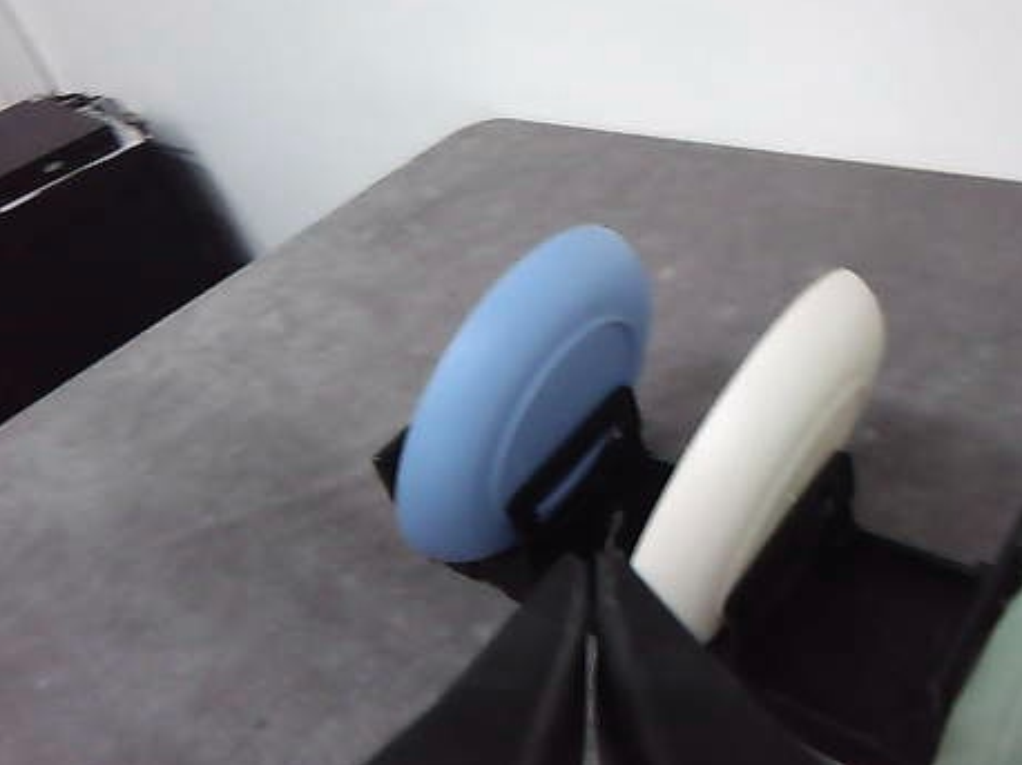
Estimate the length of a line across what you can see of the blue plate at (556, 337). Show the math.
True size ≈ 18.5 cm
Edge pixels: (408, 540), (628, 245)
Apparent size = √((628 - 408)² + (540 - 245)²) = 368 px
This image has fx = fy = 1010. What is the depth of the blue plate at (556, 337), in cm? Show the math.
Distance from the camera = focal length × true size / apparent size = 1010 × 18.5 / 368 = 50.8 cm
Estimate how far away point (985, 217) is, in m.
0.739
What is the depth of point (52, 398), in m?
0.876
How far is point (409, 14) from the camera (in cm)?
112.2
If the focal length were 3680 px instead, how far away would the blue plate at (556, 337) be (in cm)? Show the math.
Distance from the camera = focal length × true size / apparent size = 3680 × 18.5 / 368 = 185.0 cm
